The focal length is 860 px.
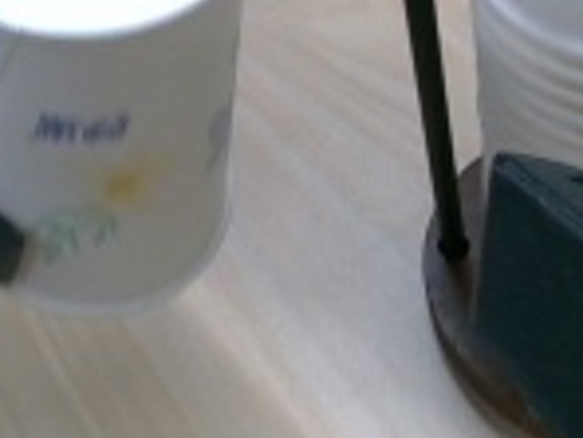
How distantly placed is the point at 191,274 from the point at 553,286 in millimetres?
95

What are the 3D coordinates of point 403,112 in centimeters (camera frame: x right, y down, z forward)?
(3.7, -3.7, 30.4)

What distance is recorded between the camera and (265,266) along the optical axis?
0.276 m

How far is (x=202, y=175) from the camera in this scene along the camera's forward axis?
0.153m

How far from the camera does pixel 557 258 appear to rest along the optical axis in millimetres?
90

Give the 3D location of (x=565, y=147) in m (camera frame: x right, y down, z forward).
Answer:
(0.050, -0.014, 0.171)

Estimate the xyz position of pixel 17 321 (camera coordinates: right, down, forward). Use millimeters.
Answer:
(-92, 35, 281)

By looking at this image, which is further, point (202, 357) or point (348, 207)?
point (348, 207)

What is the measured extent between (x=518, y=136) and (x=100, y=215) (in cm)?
8.7

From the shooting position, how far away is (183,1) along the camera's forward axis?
4.72 inches

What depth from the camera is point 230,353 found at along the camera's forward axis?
0.851 ft

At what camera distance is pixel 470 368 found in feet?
0.762

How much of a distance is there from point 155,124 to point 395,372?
0.446ft

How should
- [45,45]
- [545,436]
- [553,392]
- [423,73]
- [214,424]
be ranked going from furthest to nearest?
[214,424], [545,436], [423,73], [45,45], [553,392]

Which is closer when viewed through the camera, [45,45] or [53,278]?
[45,45]

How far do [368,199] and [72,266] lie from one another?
5.73 inches

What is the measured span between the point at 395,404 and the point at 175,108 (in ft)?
0.439

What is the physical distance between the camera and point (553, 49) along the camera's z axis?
15.4cm

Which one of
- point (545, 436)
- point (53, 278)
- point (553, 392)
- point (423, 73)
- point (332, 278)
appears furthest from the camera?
point (332, 278)

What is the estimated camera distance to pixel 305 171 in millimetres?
297

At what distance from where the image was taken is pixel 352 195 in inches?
11.27

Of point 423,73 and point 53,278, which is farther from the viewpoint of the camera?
point 423,73
